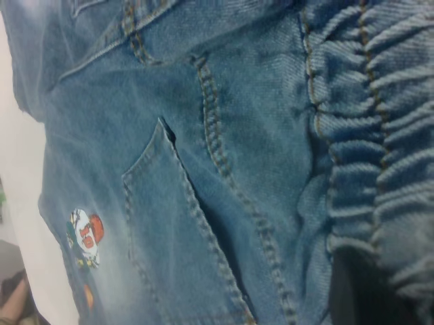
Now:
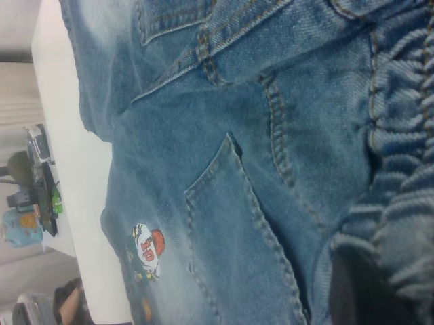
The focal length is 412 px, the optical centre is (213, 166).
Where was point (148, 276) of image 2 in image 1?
[89, 263]
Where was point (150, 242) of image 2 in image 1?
[89, 229]
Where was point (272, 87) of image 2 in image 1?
[204, 70]
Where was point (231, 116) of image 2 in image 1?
[164, 99]
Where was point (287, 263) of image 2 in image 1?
[221, 253]
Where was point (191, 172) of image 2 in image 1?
[127, 156]
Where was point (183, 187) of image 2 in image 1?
[120, 171]
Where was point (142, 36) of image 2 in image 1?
[71, 7]
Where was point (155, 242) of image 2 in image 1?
[94, 229]
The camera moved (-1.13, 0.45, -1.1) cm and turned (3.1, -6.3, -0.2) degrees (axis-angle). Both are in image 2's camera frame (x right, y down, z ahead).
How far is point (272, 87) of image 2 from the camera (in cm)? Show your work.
Match in image 1: (204, 70)
Lens distortion: small
With the camera's turn undone = (204, 70) rotated by (-3.1, 6.3, 0.2) degrees = (250, 93)
Shift in x = 250 − 272 = -22 px
Pixels from centre = 250 − 213 = 37 px
Depth = (focal length × move right − pixels from centre × move ahead) ÷ shift = (412 × (-1.13) − 37 × (-1.1)) ÷ (-22) = (-465.56 − (-40.7)) ÷ (-22) = -424.86 ÷ (-22) = 19.3 cm
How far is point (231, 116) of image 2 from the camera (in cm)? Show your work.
Match in image 1: (164, 99)
Lens distortion: small
With the camera's turn undone = (164, 99) rotated by (-3.1, 6.3, 0.2) degrees = (210, 122)
Shift in x = 210 − 231 = -21 px
Pixels from centre = 210 − 213 = -3 px
Depth = (focal length × move right − pixels from centre × move ahead) ÷ shift = (412 × (-1.13) − (-3) × (-1.1)) ÷ (-21) = (-465.56 − 3.3) ÷ (-21) = -468.86 ÷ (-21) = 22.3 cm
